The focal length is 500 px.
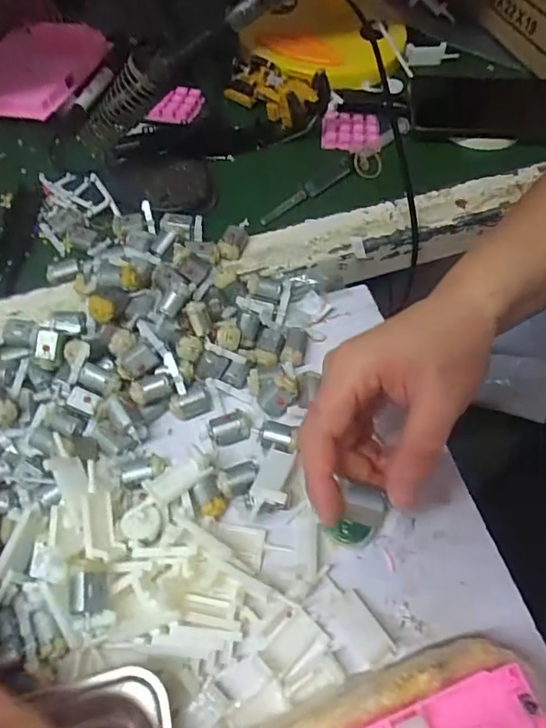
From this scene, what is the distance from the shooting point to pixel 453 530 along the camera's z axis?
323 millimetres

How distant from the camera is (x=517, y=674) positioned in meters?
0.249

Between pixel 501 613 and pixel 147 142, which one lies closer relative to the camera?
pixel 501 613

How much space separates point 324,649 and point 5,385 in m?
0.275

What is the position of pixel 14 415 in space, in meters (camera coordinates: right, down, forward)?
(-0.176, 0.035, 0.338)

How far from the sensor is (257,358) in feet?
1.216

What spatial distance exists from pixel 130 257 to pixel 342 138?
0.261m

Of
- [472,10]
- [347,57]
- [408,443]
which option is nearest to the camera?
[408,443]

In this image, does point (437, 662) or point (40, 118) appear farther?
point (40, 118)

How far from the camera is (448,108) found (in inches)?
21.89

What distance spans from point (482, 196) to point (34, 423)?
0.418 meters

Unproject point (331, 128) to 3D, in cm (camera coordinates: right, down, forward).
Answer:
(6.0, -24.5, 51.8)

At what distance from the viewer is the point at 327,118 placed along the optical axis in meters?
0.519

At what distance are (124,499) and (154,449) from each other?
0.043 metres

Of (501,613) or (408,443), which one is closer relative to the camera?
(408,443)

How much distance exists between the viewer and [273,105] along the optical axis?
512 millimetres

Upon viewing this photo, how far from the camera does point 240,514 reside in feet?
1.074

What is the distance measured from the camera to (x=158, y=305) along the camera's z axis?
1.217 feet

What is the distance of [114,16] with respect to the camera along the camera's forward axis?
714mm

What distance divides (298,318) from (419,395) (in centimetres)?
17.5

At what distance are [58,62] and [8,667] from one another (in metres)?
0.578

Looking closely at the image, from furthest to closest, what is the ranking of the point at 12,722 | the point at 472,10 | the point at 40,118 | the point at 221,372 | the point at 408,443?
the point at 472,10, the point at 40,118, the point at 221,372, the point at 408,443, the point at 12,722

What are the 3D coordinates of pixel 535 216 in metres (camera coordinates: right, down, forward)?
(0.173, -0.097, 0.328)
